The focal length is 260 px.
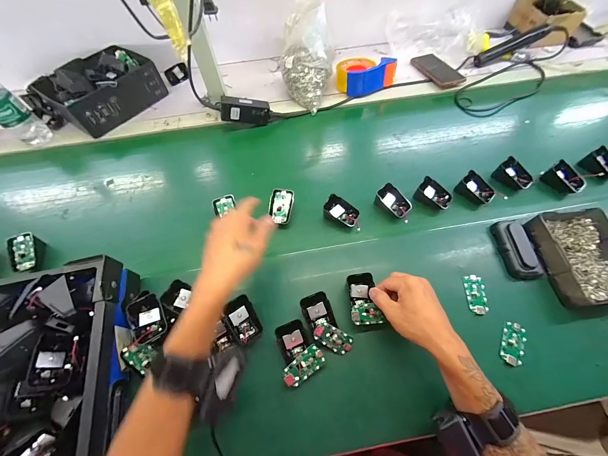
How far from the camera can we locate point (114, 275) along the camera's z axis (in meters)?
0.39

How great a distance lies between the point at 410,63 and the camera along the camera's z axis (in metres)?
0.79

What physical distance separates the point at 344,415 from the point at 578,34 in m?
1.23

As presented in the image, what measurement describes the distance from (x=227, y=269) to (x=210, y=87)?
19.91 inches

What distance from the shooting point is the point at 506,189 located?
0.54m

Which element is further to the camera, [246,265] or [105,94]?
[105,94]

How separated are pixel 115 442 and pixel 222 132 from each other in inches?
25.06

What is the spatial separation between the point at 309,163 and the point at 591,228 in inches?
23.65

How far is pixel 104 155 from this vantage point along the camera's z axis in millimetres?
755

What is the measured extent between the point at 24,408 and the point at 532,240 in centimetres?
79.3

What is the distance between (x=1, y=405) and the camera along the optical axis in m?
0.30

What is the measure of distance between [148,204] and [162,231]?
6.6cm

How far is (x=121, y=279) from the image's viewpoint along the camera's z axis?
40.5 centimetres

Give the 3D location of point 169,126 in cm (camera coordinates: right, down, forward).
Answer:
(-34.9, -26.4, 66.5)

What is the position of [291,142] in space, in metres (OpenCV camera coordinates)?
(-0.036, -0.239, 0.714)

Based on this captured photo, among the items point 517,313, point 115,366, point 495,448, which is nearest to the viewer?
point 495,448

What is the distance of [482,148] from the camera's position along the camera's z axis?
583 millimetres

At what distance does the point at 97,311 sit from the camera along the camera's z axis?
35.8 cm

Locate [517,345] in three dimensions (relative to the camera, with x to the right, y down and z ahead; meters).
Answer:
(0.333, 0.184, 0.399)

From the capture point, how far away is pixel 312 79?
65.0 centimetres

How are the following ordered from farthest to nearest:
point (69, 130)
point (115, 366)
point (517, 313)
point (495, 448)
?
point (69, 130) → point (517, 313) → point (115, 366) → point (495, 448)

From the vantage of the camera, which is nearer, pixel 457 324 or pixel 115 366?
pixel 115 366

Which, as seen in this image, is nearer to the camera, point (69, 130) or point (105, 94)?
point (105, 94)
